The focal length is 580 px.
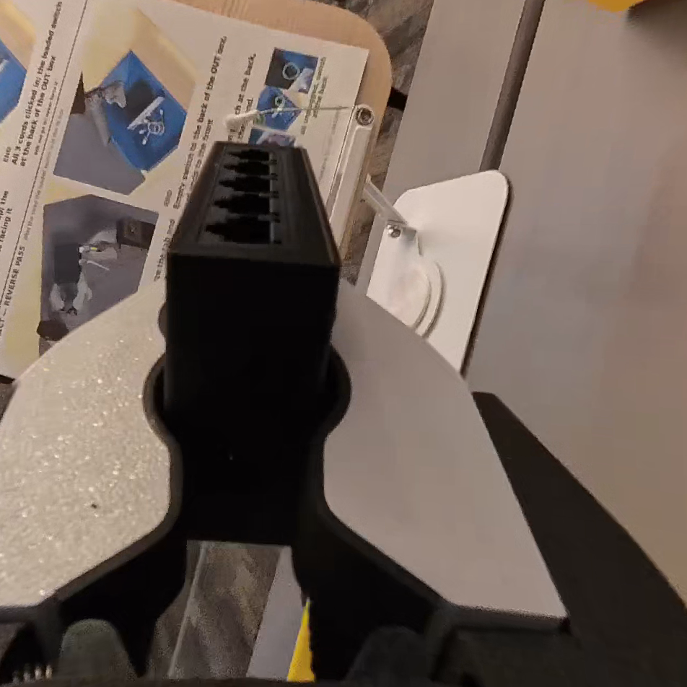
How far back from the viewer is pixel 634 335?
0.352m

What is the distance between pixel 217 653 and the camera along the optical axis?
2.504 metres

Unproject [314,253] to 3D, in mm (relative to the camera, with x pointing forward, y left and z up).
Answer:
(81, 5, 13)

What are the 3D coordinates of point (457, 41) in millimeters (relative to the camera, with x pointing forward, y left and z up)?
(582, -104, 297)

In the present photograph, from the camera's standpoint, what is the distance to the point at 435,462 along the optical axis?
8.5cm

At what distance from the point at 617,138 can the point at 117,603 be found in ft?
1.352

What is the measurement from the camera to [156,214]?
38.5 centimetres

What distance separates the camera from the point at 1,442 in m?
0.076

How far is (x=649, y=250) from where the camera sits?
1.170 ft

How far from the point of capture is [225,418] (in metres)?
0.087

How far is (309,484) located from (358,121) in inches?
13.68

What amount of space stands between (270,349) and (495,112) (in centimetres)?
48.1

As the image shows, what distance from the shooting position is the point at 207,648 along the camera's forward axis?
2610mm
